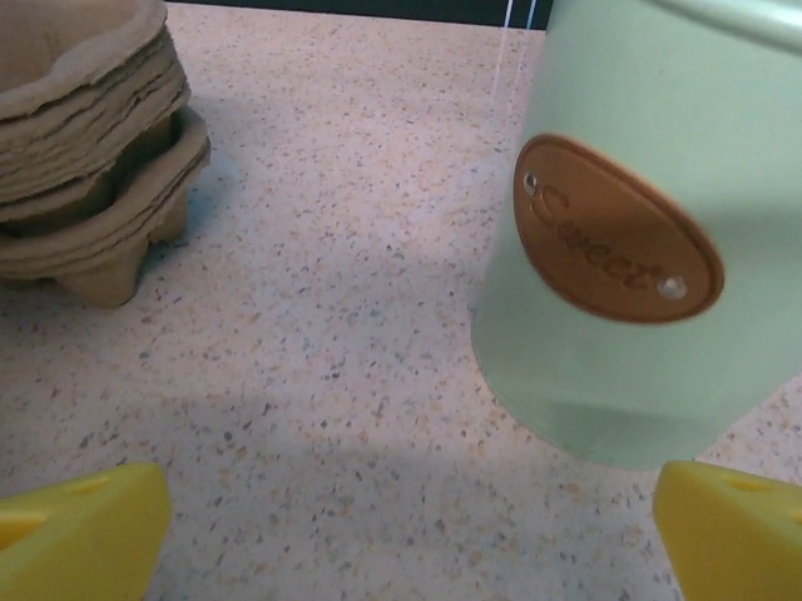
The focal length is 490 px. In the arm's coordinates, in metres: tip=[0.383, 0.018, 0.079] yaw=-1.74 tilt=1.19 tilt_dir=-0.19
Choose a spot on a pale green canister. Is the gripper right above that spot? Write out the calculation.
Pale green canister: at (627, 251)
Spot straight below the gripper: (396, 576)
Gap right in the image ≈ 0.046 m
Gap up in the image ≈ 0.044 m
Image right, in the arm's axes = (cos(yaw), sin(yaw)) = (cos(-1.74), sin(-1.74)) = (-0.168, -0.986)
Image up, in the arm's axes = (-sin(yaw), cos(yaw)) = (0.986, -0.168)
Move = gap right × image right + gap up × image up = 0.046 × (-0.168, -0.986) + 0.044 × (0.986, -0.168) = (0.036, -0.053) m
Target = tip + move = (0.383, 0.018) + (0.036, -0.053) = (0.419, -0.035) m
Distance to move = √(0.036² + (-0.053)²) = 0.064 m
Lined up (within 0.02 m)? 0.064 ≥ 0.02, so no
